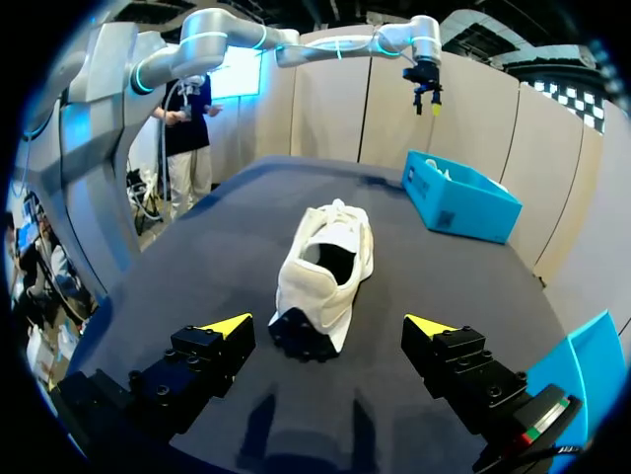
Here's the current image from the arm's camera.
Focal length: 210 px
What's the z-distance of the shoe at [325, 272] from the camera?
6.7 in
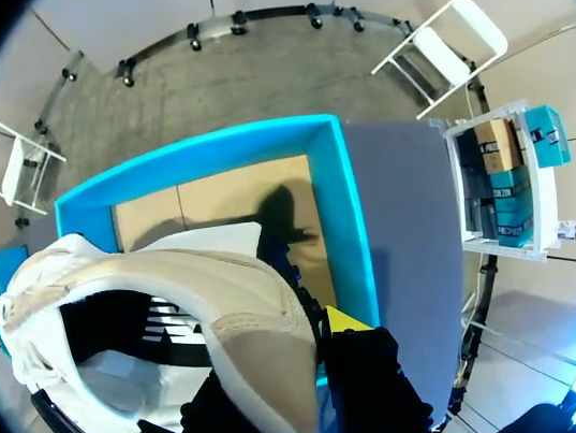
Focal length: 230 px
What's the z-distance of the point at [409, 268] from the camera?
14.9 in
